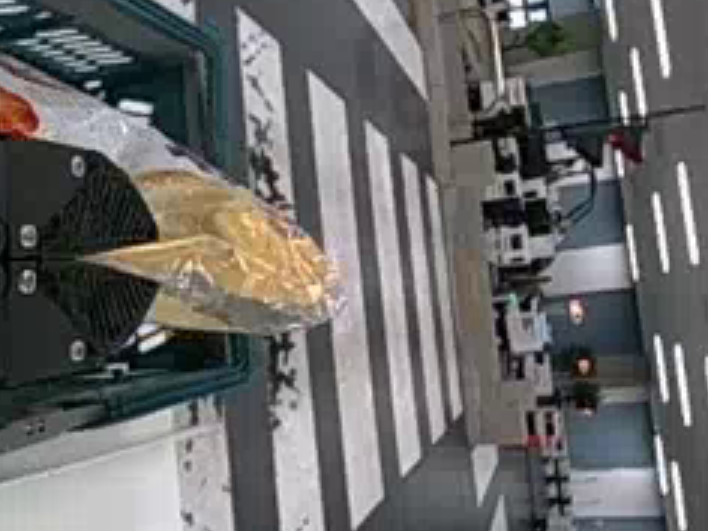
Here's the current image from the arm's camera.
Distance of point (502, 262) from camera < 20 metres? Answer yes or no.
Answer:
Yes
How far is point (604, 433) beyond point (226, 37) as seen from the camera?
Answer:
Just about 11.93 metres.
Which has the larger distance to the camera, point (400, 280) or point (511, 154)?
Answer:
Point (511, 154) is further.
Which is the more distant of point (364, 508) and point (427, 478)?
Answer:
Looks like point (427, 478).
